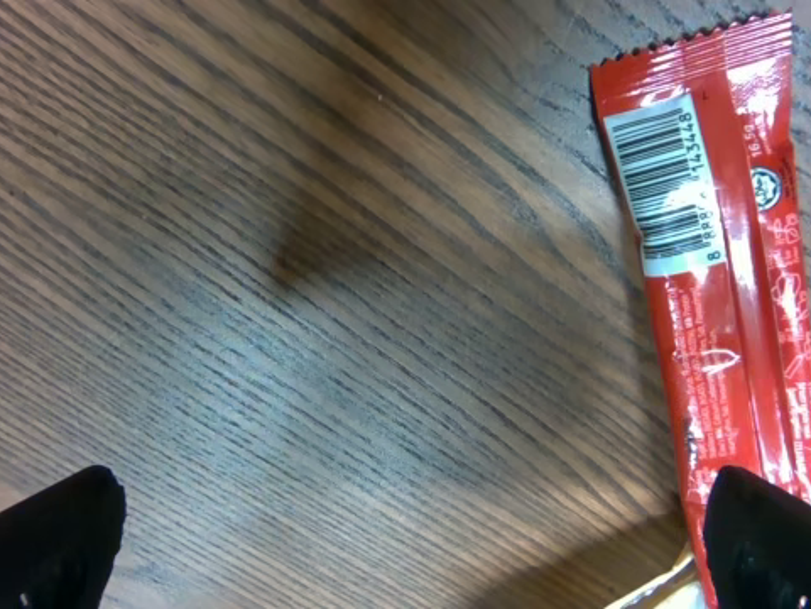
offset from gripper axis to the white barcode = 2.0 in right, 1.9 in up
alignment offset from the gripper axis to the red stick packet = 2.1 in right, 2.5 in up
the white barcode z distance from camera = 4.1 in
